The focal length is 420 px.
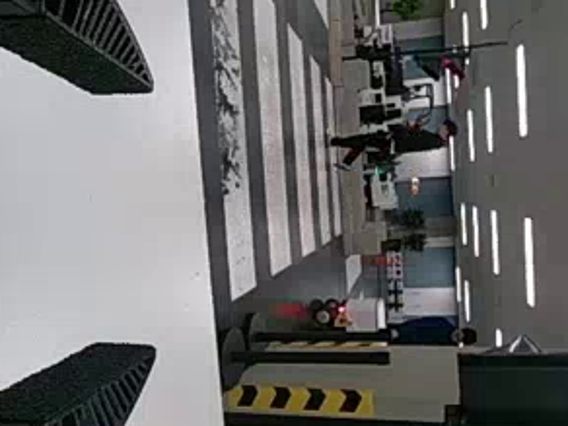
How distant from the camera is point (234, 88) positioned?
269.7cm

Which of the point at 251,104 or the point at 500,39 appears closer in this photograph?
the point at 251,104

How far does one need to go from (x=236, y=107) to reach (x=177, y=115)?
223.5 centimetres

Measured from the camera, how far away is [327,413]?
7.054ft

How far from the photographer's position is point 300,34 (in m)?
4.52

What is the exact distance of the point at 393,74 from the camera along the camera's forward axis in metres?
9.32

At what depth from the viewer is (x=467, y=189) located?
10084mm

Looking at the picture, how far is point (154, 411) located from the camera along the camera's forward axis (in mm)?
461

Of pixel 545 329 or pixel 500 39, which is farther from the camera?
pixel 500 39

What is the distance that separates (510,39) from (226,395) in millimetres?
6344

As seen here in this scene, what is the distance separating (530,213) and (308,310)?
365.7 cm

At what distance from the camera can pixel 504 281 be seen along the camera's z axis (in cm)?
731.5

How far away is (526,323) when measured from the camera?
6.06 m

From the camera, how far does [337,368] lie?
98.87 inches

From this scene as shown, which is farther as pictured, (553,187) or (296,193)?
(553,187)

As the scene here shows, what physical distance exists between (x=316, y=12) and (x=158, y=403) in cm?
566.3

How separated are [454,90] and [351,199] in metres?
5.56

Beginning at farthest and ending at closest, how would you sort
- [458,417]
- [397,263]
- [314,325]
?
[397,263] → [314,325] → [458,417]

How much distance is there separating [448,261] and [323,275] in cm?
765.0

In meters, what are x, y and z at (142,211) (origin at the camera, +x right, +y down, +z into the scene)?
(-0.152, -0.002, 0.468)

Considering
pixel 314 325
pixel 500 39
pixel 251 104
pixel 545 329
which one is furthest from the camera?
pixel 500 39

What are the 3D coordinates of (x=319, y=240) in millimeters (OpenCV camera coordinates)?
(428, 319, 4926)

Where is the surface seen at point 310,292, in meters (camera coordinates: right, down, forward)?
(0.275, 0.816, 4.308)
